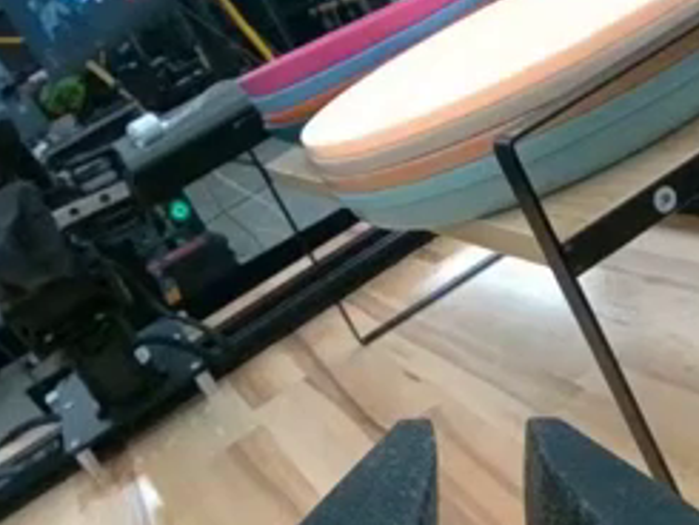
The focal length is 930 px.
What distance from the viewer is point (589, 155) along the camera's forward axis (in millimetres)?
270

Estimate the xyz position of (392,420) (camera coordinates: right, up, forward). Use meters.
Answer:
(0.026, -0.092, 0.532)

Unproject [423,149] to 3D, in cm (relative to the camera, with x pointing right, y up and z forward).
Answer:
(2.3, 3.4, 28.1)

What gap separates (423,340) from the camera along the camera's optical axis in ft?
2.002

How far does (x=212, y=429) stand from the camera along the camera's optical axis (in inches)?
25.76

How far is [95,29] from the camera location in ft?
4.371

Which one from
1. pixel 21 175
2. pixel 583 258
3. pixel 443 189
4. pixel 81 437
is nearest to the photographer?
pixel 583 258

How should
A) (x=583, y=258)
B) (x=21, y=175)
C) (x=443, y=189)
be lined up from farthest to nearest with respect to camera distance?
(x=21, y=175) → (x=443, y=189) → (x=583, y=258)

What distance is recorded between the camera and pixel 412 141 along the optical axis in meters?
0.281

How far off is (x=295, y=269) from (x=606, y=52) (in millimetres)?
632

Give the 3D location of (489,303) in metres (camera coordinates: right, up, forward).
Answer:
(0.094, -0.028, 0.614)

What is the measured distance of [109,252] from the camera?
763 mm

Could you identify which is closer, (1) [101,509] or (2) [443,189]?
(2) [443,189]

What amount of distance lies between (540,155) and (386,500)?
20.0 cm

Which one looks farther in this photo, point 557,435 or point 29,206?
point 29,206

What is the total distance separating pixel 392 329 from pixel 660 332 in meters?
0.226

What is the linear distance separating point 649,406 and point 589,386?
4.5 centimetres

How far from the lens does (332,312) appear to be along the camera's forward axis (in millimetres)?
749

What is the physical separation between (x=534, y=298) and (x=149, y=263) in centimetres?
37.3

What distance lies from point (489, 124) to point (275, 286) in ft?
1.943

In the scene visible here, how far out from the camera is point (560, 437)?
0.318ft

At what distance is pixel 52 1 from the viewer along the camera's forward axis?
1372 millimetres
